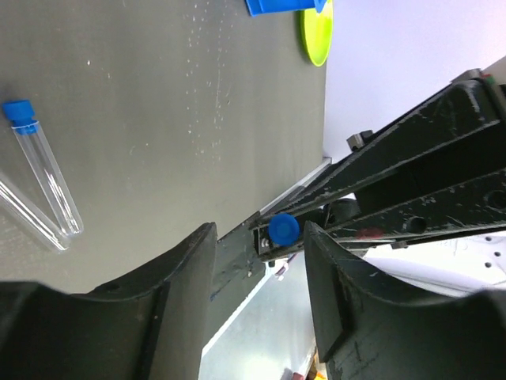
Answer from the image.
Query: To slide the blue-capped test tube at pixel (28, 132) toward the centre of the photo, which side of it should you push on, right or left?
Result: left
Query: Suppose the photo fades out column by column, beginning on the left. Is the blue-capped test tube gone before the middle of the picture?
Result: yes
